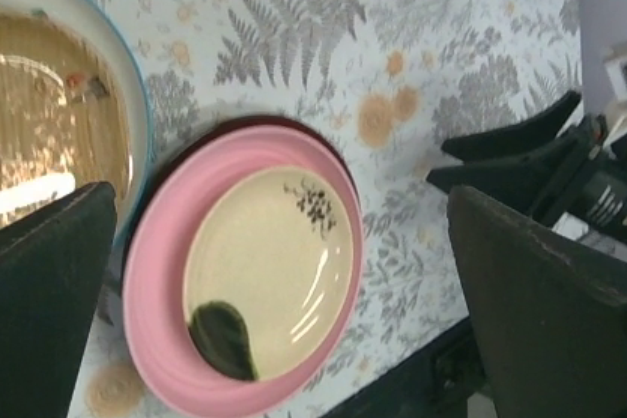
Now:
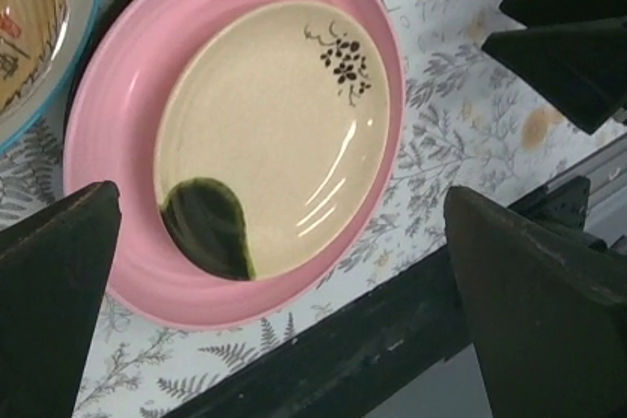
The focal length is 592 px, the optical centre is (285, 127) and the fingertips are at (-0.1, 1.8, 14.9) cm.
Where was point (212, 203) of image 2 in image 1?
[224, 320]
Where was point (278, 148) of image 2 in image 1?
[270, 274]
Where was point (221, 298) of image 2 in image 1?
[234, 398]
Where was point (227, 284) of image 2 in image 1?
[238, 386]
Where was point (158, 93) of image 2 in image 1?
[184, 240]
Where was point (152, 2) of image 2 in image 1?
[181, 176]
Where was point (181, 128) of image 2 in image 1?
[200, 264]
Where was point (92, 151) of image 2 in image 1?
[141, 285]
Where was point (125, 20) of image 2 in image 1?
[164, 190]
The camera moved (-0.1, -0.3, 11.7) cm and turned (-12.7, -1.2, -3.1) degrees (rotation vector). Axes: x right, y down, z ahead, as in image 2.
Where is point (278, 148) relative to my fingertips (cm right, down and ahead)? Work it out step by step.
In image 1: (270, 274)
Lens distortion: small
Without the rotation = (270, 274) rotated by (12.7, 1.2, 3.1) degrees = (279, 139)
Disparity in y = 139 - 148 = -9 px, too small to triangulate
Estimated depth: about 32.4 cm
Right of the camera = (x - centre x) * depth / focal length = (278 - 285) * 32.4 / 592 = -0.4 cm
Down from the camera = (y - centre y) * depth / focal length = (148 - 127) * 32.4 / 592 = 1.1 cm
From the fingertips = (right, down, depth) - fingertips = (-0.4, 1.1, 32.4) - (-0.1, 1.8, 14.9) = (-0.3, -0.7, 17.5) cm
Between the fingers? no
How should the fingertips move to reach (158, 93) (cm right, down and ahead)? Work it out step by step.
In image 1: (184, 240)
Lens distortion: small
Without the rotation = (184, 240) rotated by (12.7, 1.2, 3.1) degrees = (196, 102)
Disparity in x = 196 - 158 = 38 px
Pixels from centre = 196 - 285 = -89 px
Depth = (focal length * move right - pixels from centre * move ahead) / disparity = (592 * (-0.1) - (-89) * 11.7) / 38 = (-59.2 - (-1041.3)) / 38 = 982.1 / 38 = 25.8 cm
Right of the camera = (x - centre x) * depth / focal length = (158 - 285) * 25.8 / 592 = -5.5 cm
Down from the camera = (y - centre y) * depth / focal length = (93 - 127) * 25.8 / 592 = -1.5 cm
From the fingertips = (right, down, depth) - fingertips = (-5.5, -1.5, 25.8) - (-0.1, 1.8, 14.9) = (-5.4, -3.3, 10.9) cm
Between the fingers? no
